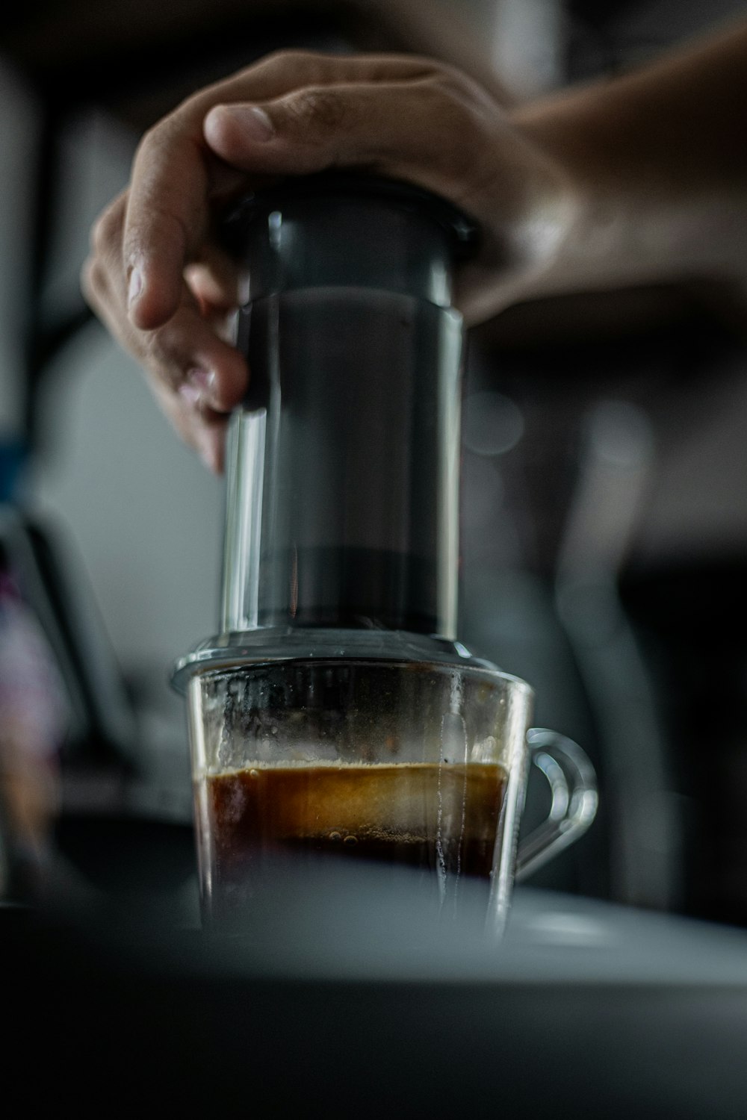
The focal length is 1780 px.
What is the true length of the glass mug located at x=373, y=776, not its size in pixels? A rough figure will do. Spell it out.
one hundred sixteen millimetres

